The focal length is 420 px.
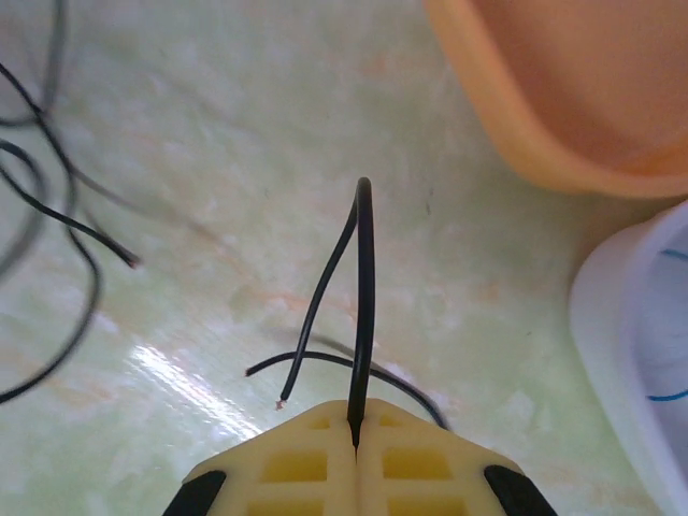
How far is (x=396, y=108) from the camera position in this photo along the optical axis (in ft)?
0.663

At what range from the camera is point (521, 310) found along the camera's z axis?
0.197 meters

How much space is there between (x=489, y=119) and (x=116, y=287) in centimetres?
19.7

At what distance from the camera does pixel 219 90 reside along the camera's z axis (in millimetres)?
209

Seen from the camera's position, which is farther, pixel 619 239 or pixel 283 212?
pixel 283 212

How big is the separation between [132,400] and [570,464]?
8.53 inches

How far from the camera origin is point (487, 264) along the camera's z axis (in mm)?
198

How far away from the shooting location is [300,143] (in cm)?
20.6

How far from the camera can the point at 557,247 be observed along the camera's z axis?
196mm

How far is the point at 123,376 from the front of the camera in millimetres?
213

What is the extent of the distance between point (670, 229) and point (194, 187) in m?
0.198

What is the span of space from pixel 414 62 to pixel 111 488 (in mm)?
263

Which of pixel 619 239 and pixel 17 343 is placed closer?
pixel 619 239

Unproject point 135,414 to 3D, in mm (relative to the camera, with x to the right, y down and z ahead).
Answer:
(-108, 79, 212)

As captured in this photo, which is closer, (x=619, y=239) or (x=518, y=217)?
(x=619, y=239)

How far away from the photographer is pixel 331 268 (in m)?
0.204

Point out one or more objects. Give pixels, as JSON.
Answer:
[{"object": "bent black cable", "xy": [363, 280]}]

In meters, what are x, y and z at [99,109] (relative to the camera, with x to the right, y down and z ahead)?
(-0.128, -0.077, 0.214)
